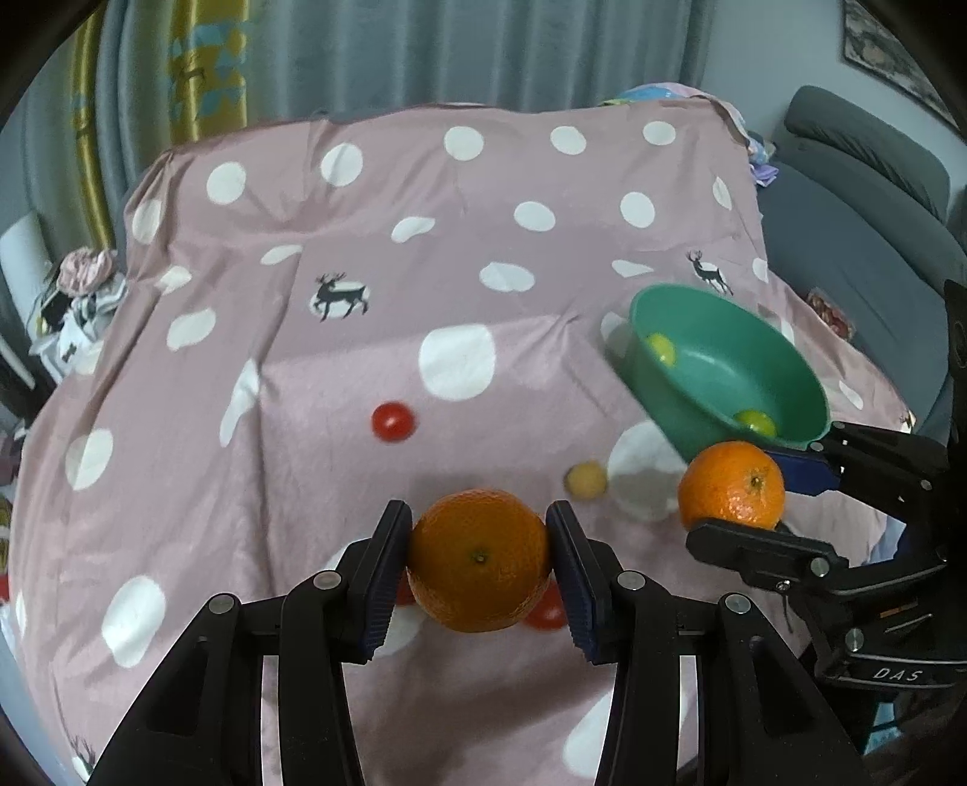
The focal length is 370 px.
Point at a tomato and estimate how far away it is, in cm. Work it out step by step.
Pixel: (394, 421)
Edges: (371, 421), (415, 421)
Apparent size = 415 - 371 = 44 px
Real size ≈ 3.1 cm
Depth = focal length * real size / apparent size = 370 * 3.1 / 44 = 26.1 cm
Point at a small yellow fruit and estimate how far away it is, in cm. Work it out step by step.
Pixel: (585, 481)
Edges: (580, 464), (592, 499)
Apparent size = sqrt((592 - 580)^2 + (499 - 464)^2) = 37 px
Real size ≈ 2.4 cm
Depth = focal length * real size / apparent size = 370 * 2.4 / 37 = 24.0 cm
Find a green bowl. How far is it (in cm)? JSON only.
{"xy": [733, 361], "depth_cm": 33.6}
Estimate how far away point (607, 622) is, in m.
0.067
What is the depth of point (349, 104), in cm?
65.2
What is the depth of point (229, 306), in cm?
35.5
